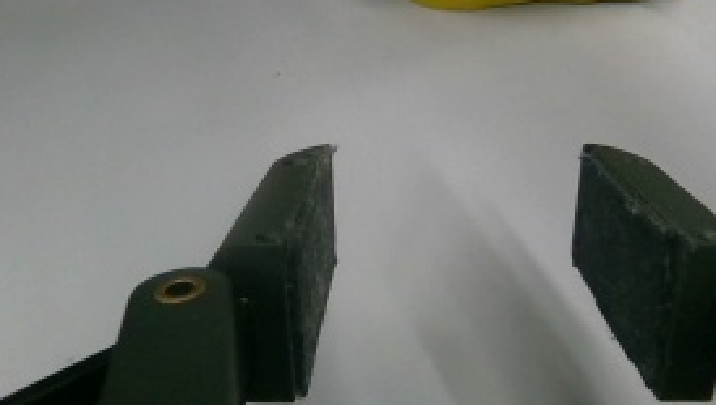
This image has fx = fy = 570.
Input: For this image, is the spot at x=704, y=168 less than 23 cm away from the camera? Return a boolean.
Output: True
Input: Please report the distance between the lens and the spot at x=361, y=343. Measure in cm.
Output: Roughly 12.8 cm.
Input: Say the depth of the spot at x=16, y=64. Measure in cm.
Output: Around 21.4 cm.
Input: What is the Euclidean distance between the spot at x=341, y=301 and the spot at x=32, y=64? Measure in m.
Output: Around 0.155 m.
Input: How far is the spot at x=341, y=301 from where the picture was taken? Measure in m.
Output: Estimated at 0.135 m.
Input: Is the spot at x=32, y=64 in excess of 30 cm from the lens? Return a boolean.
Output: False
